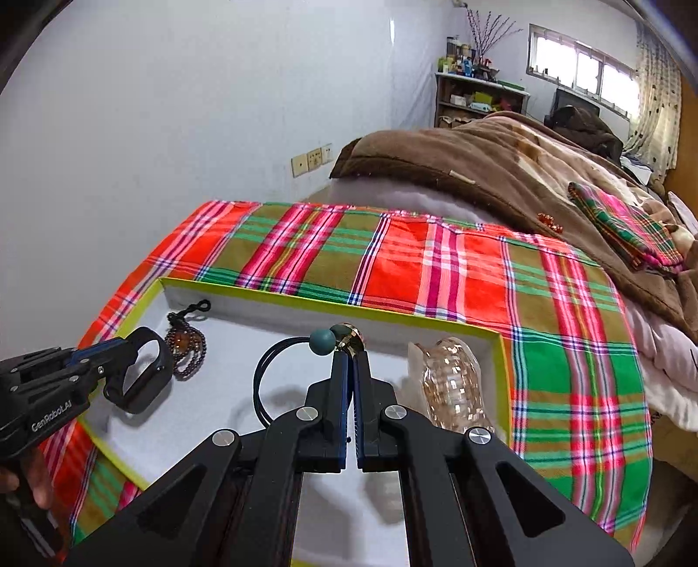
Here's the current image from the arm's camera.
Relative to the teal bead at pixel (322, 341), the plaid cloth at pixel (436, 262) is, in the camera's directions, 9.1 cm right, 5.0 cm up and 10.5 cm forward.
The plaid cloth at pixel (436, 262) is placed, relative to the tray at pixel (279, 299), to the right in this shot.
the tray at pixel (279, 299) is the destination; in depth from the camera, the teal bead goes farther
